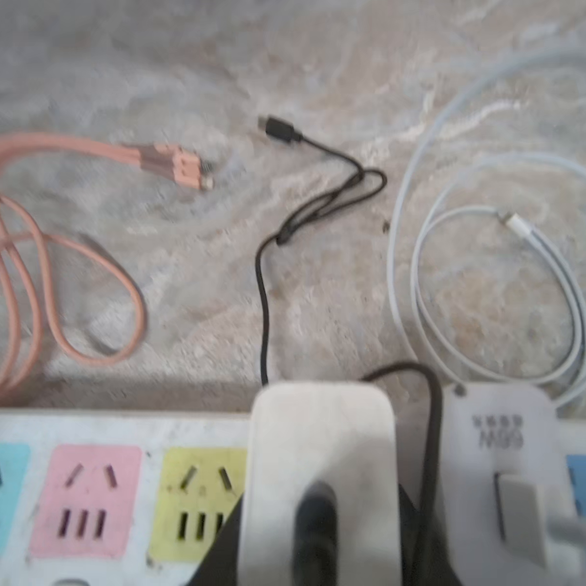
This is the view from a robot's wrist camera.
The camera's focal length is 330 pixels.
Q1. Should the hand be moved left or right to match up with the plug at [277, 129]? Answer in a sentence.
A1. The plug at [277, 129] lies to the gripper's left.

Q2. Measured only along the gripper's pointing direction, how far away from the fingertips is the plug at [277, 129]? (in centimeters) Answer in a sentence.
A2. Depth-wise, along the approach, the plug at [277, 129] lies in front of the fingers by 16.9cm.

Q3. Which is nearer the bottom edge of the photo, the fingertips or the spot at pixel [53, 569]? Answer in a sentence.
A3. The spot at pixel [53, 569] is closer to the bottom edge than the fingertips.

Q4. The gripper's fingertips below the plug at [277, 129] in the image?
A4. Yes.

